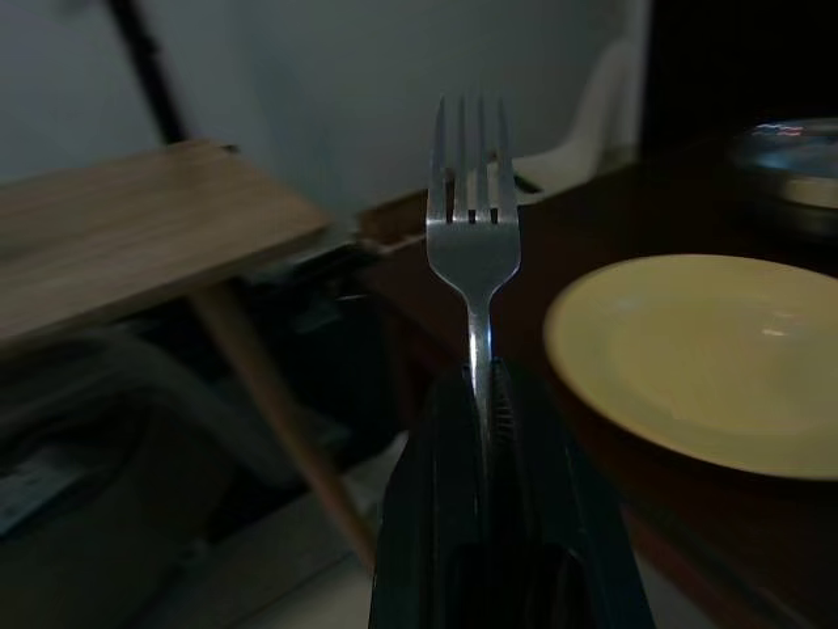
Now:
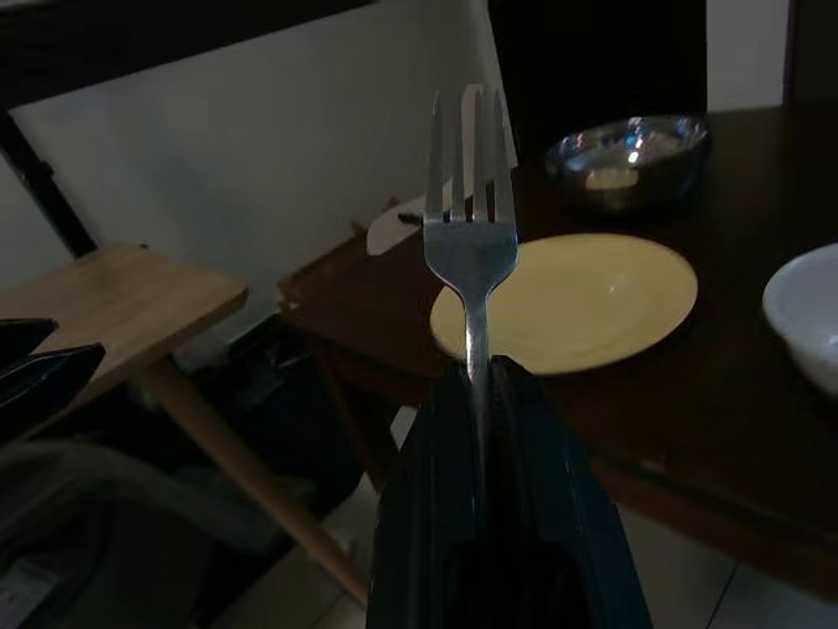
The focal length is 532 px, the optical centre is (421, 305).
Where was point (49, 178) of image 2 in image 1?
[149, 56]
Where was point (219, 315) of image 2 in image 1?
[291, 246]
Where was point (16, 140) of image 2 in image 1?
[127, 6]
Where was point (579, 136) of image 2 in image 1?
[795, 126]
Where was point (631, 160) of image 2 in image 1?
out of view
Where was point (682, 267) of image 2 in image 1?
out of view
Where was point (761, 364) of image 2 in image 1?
out of view
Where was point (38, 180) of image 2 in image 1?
[142, 55]
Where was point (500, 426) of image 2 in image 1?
on the gripper
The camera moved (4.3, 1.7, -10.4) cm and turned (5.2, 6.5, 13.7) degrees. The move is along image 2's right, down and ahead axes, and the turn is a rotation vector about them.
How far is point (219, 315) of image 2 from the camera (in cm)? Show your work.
Same point in image 1: (291, 246)
Lens distortion: small
With the camera's turn undone = (291, 246) rotated by (-5.2, -6.5, -13.7) degrees = (221, 334)
Parallax in y = 334 - 315 = 19 px
Pixels from centre = 334 - 305 = 29 px
Depth = (focal length * move down - pixels from centre * move ahead) / parallax = (532 * 1.7 - 29 * (-10.4)) / 19 = (904.4 - (-301.6)) / 19 = 1206 / 19 = 63.5 cm
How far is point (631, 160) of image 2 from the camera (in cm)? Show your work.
Same point in image 1: out of view, so can't triangulate
Depth by eye ~ 57.8 cm
